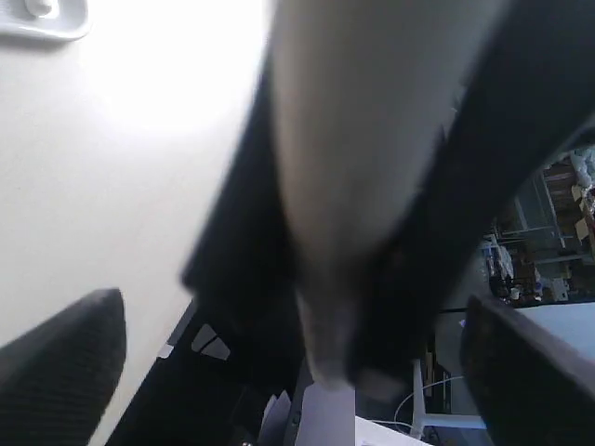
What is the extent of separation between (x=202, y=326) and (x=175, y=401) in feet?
0.39

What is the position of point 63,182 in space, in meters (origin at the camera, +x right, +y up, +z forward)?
(-0.150, 0.013, 0.298)

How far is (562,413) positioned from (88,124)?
321 millimetres

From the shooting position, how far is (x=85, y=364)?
0.321 feet

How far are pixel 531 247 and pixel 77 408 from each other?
4.84 metres

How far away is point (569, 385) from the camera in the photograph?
0.258 ft

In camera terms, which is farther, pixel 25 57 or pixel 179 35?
pixel 179 35

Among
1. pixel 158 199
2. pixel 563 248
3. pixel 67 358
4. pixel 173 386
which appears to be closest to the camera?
pixel 67 358

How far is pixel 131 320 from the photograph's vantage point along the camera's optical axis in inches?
12.55

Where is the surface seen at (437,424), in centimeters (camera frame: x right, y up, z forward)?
(62.7, -98.3, 204.7)

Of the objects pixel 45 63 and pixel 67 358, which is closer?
pixel 67 358

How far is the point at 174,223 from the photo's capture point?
1.210 feet

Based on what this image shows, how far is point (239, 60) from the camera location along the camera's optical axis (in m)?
0.49

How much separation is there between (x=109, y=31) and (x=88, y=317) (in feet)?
1.04

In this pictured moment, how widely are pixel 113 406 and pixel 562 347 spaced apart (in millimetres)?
284

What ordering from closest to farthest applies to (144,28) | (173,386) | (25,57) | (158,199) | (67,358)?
(67,358)
(25,57)
(158,199)
(144,28)
(173,386)

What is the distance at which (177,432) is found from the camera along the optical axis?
402 mm

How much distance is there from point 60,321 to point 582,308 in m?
3.12

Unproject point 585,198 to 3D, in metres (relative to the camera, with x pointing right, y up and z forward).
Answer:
(2.584, 0.035, 4.129)

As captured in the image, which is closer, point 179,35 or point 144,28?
point 144,28

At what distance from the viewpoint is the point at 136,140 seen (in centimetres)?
35.4

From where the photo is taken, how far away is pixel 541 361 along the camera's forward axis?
0.285 ft

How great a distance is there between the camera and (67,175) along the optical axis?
0.30m
